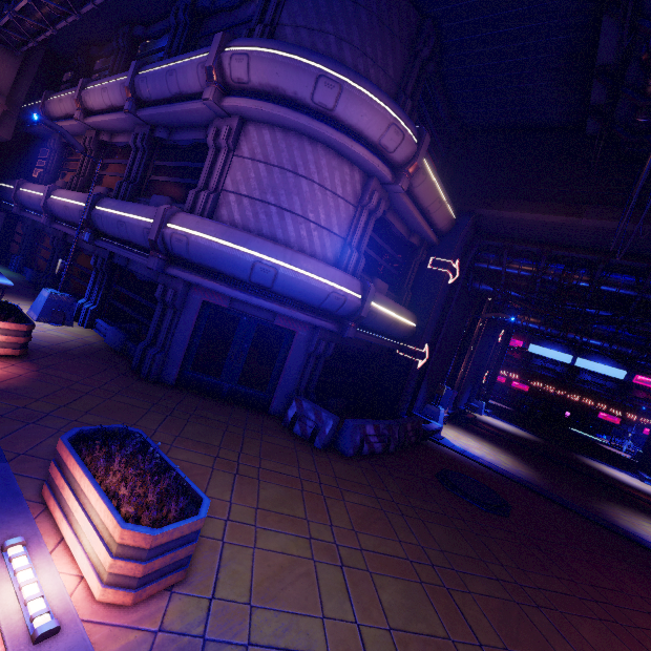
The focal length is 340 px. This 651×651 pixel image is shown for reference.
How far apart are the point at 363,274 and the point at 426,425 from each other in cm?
707

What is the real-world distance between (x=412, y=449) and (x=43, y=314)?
13195 mm

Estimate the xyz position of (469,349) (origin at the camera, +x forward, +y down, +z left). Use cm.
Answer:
(2234, 159, -963)

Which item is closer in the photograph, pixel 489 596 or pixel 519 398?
pixel 489 596

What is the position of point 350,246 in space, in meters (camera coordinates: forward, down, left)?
(10.11, -2.37, -0.74)

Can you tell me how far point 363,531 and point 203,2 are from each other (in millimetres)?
16642

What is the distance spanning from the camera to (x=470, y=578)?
18.5ft

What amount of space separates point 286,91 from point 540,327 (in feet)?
73.6

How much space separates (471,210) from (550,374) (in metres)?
37.3

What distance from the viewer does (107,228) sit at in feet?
36.2

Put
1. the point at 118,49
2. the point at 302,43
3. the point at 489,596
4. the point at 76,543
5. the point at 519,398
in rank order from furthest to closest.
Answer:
the point at 519,398
the point at 118,49
the point at 302,43
the point at 489,596
the point at 76,543

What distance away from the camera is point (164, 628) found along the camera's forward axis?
3226mm

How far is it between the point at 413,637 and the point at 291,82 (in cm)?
1071

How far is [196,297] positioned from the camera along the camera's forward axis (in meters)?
9.56

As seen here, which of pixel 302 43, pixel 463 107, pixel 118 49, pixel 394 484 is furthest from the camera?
pixel 118 49

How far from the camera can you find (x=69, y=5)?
444 inches

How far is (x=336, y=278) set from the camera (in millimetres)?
9040

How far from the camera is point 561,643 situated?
4.87 metres

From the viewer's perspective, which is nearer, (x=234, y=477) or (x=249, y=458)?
(x=234, y=477)

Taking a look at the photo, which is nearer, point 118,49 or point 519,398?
point 118,49

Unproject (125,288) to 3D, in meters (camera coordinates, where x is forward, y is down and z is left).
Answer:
(12.09, -1.33, 7.17)

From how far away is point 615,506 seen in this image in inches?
533

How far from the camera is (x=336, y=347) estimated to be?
1197cm
